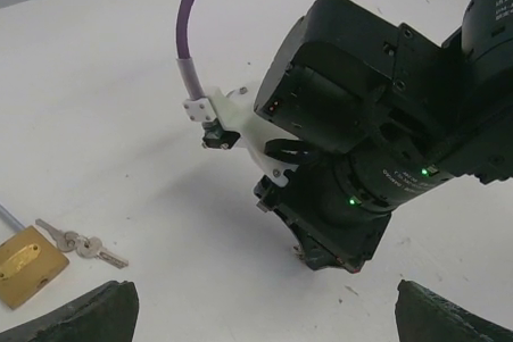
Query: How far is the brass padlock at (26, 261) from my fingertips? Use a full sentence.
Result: Measured at the fingertips, my distance to the brass padlock at (26, 261) is 281 millimetres.
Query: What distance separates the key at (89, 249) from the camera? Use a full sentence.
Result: The depth of the key at (89, 249) is 384 millimetres.
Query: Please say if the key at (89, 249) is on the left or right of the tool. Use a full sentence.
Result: The key at (89, 249) is positioned to the gripper's left.
